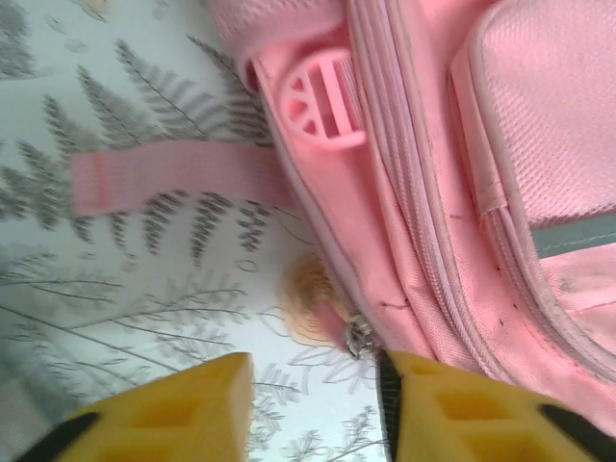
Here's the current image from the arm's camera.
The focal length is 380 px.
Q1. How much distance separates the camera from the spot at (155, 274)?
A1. about 15.2 cm

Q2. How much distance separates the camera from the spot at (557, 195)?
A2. about 12.3 cm

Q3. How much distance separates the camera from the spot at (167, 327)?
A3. about 15.1 cm

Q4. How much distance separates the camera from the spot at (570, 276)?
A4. about 12.1 cm

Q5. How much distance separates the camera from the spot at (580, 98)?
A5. about 13.0 cm

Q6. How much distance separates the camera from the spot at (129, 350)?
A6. about 14.7 cm

